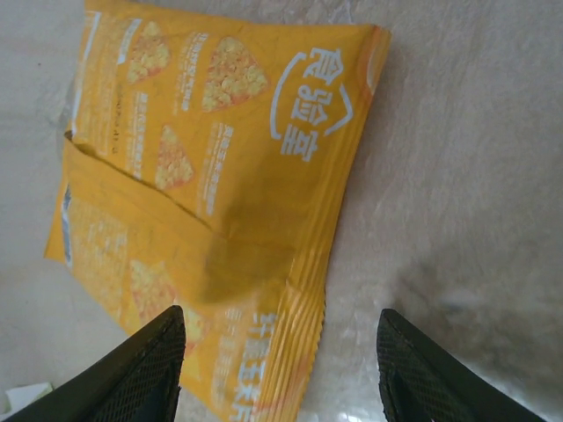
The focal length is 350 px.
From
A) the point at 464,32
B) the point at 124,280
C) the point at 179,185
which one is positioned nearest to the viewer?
the point at 464,32

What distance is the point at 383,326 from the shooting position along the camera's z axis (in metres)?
0.09

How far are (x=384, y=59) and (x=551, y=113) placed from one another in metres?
0.04

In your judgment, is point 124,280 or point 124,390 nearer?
point 124,390

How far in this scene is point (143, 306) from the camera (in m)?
0.13

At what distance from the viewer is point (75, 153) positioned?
0.14m

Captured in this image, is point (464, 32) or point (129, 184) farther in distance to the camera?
point (129, 184)

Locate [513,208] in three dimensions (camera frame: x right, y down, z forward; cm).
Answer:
(5.2, 0.0, 7.7)

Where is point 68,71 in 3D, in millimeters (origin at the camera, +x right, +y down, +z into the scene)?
(-110, -71, 179)

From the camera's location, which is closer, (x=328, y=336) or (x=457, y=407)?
(x=457, y=407)

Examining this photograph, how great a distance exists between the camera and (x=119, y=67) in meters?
0.12

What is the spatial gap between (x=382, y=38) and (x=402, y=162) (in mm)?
30

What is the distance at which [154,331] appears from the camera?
7.9cm

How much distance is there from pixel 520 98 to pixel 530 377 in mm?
64

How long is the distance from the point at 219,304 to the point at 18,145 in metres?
0.22

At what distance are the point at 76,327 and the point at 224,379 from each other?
0.17 meters

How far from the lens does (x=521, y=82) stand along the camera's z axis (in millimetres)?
72

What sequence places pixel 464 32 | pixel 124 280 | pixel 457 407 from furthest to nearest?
pixel 124 280, pixel 464 32, pixel 457 407

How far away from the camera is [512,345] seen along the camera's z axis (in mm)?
81

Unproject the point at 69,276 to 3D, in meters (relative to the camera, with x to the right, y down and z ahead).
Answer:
(-0.133, 0.043, 0.218)

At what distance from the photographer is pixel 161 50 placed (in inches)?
4.05

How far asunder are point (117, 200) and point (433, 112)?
0.351ft

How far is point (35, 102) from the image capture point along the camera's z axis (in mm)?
207
